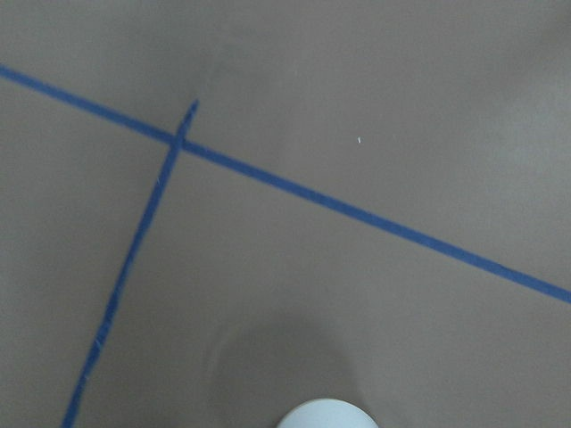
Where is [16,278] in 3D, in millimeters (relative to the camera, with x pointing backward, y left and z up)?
(-358, 233, -55)

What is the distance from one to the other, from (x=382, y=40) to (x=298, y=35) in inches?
2.99

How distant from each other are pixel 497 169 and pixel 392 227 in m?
0.106

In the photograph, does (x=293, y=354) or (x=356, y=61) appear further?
(x=356, y=61)

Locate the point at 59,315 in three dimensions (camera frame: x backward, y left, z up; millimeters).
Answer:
(-355, 194, -85)

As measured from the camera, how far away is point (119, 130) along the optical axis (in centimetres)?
36.9

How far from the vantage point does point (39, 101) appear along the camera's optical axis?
0.372 m

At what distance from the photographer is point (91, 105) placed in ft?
1.217

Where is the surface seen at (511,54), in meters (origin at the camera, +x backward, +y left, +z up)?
(-0.372, -0.204, 0.145)

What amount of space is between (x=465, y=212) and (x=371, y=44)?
0.565ft

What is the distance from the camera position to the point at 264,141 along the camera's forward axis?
367 millimetres

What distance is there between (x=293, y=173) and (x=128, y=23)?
0.670 feet

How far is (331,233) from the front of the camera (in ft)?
1.178

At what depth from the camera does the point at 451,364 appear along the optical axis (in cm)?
34.8

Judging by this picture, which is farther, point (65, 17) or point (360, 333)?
point (65, 17)

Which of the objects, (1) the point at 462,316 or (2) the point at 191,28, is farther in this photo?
(2) the point at 191,28

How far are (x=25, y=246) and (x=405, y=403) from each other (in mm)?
352

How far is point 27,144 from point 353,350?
13.36 inches

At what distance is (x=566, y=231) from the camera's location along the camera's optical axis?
1.169 ft

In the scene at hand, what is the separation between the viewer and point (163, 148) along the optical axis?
367mm

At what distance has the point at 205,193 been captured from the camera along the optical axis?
14.30 inches
